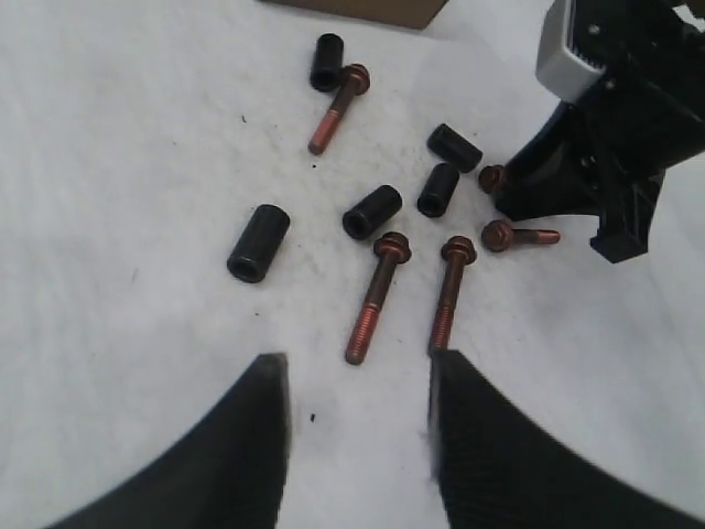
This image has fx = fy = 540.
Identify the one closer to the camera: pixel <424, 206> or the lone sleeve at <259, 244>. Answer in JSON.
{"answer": "lone sleeve at <259, 244>"}

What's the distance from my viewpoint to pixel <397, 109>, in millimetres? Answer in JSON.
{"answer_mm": 358}

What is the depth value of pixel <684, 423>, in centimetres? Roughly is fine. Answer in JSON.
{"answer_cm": 36}

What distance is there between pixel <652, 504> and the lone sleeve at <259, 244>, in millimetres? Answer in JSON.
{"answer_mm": 188}

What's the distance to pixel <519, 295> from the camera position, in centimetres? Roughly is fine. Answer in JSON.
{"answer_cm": 33}

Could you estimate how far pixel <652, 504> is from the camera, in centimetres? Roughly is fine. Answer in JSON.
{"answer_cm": 6}

